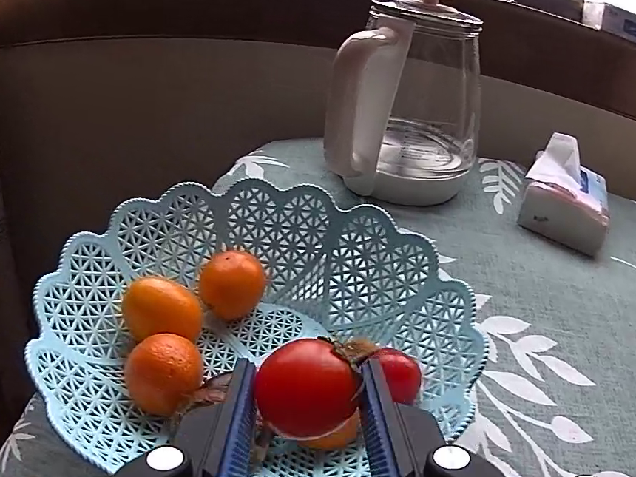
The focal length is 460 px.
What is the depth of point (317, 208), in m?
0.293
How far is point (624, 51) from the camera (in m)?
0.495
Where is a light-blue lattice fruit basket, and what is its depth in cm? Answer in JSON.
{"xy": [347, 273], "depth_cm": 28.6}
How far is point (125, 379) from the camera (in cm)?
19.5
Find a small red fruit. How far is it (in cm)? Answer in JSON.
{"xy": [307, 390], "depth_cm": 10.9}
